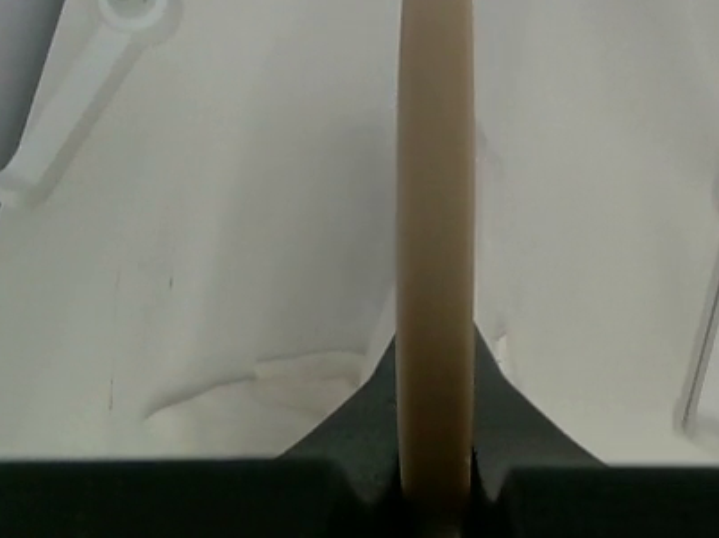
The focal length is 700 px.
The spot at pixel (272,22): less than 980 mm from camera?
yes
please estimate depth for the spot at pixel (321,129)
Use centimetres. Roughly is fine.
57 cm
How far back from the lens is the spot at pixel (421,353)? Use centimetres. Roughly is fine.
7 cm
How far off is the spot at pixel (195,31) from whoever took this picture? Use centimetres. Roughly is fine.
59 cm
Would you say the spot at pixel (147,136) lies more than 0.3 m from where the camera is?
yes
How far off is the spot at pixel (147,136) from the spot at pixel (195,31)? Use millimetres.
97 mm
